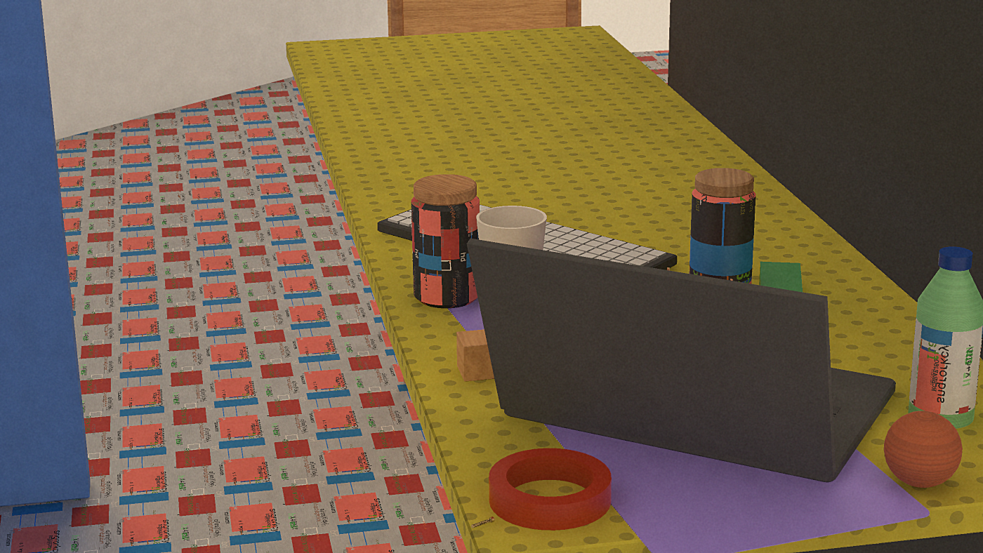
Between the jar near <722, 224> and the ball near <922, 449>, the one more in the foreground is the ball.
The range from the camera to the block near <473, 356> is 1.7 m.
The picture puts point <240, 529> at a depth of 3.1 m.
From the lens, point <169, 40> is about 5.6 m away.
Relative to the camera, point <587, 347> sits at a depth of 1.6 m.
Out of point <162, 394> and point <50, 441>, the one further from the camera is point <162, 394>.
